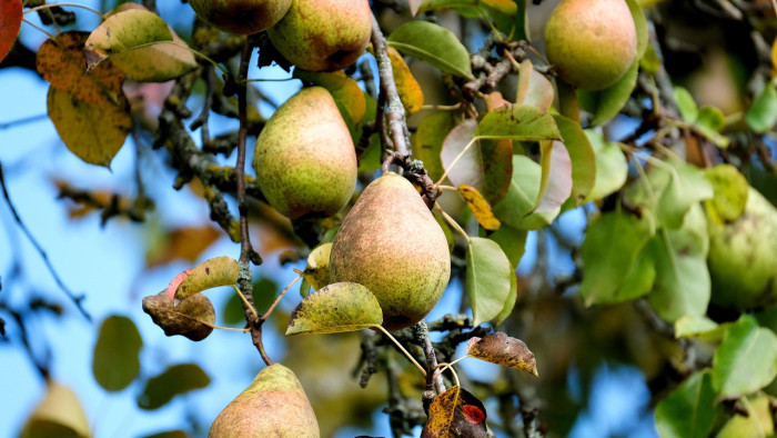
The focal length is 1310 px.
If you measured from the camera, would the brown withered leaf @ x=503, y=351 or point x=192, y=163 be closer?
the brown withered leaf @ x=503, y=351
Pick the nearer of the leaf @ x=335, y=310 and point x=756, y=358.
the leaf @ x=335, y=310
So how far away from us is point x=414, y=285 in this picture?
approx. 24.8 in
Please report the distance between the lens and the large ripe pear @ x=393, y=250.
approx. 24.8 in
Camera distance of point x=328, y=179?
approx. 28.3 in
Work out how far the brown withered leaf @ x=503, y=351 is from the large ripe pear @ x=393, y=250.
approx. 3.0 in
